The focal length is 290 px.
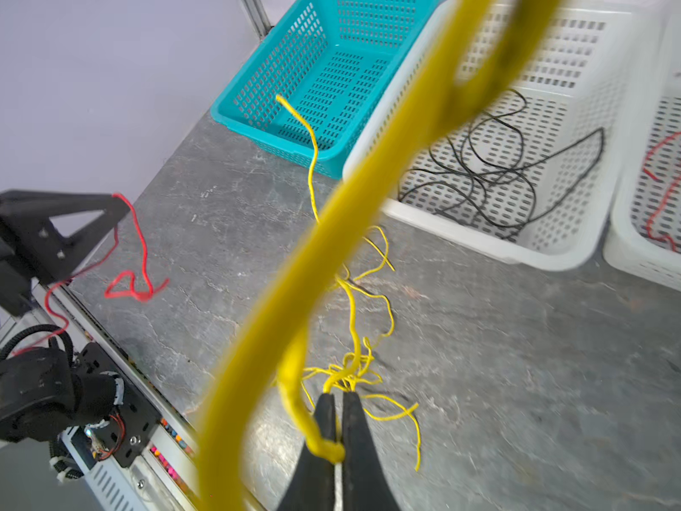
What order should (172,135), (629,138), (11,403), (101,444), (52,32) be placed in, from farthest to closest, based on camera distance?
(172,135) > (52,32) > (101,444) > (11,403) > (629,138)

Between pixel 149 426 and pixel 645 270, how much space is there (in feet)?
2.064

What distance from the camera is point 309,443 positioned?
0.234 ft

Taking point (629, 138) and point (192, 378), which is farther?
point (192, 378)

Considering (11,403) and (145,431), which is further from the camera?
(145,431)

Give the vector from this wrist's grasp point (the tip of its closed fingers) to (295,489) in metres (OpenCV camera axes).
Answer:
(-0.007, -0.002, -0.035)

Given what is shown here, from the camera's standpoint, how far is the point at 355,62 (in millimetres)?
574

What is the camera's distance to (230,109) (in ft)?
1.585

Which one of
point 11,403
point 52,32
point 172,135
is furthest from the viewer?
point 172,135

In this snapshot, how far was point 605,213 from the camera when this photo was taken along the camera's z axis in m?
0.264

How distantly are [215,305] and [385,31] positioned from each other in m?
0.554

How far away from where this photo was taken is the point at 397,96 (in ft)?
1.275

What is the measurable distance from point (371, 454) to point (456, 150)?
45.2 centimetres

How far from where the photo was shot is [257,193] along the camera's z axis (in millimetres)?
516

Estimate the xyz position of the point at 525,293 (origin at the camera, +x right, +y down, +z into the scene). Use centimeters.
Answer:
(22.6, 4.2, 35.6)

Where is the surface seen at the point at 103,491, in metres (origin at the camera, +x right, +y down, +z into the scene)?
(-0.321, 0.298, 0.393)

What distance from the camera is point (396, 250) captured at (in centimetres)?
41.4

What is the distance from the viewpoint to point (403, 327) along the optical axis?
375mm

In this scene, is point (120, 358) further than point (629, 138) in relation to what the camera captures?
Yes

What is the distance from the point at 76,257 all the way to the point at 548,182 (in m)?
0.536

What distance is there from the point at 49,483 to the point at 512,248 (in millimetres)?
672

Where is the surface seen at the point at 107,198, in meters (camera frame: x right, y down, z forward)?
(-0.214, -0.050, 0.257)

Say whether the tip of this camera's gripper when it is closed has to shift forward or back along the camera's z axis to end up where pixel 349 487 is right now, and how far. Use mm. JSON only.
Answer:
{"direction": "back", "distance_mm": 34}

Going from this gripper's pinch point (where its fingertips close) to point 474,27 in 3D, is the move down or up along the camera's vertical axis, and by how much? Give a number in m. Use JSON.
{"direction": "up", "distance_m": 0.103}

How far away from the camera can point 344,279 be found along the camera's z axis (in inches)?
16.36

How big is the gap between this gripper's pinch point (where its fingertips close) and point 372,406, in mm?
287

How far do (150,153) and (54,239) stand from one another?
1.521ft
